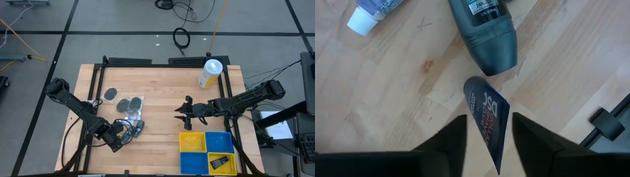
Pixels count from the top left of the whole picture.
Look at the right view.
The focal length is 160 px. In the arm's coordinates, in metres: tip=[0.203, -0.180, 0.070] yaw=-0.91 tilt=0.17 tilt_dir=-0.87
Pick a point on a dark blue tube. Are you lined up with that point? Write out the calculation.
Dark blue tube: pixel (484, 110)
Spot straight below the gripper: (488, 117)
Gap right in the picture ~ -0.001 m
Gap up in the picture ~ 0.003 m
Picture right, in the arm's axes = (cos(yaw), sin(yaw)) = (cos(-0.91), sin(-0.91)) = (0.614, -0.790)
Picture up, in the arm's axes = (-sin(yaw), cos(yaw)) = (0.790, 0.614)
Move = gap right * picture right + gap up * picture up = -0.001 * (0.614, -0.790) + 0.003 * (0.790, 0.614) = (0.002, 0.003) m
Target = tip + move = (0.203, -0.180) + (0.002, 0.003) = (0.205, -0.177) m
Distance to move = sqrt(0.002**2 + 0.003**2) = 0.004 m
Lined up (within 0.02 m)? 0.004 < 0.02, so yes
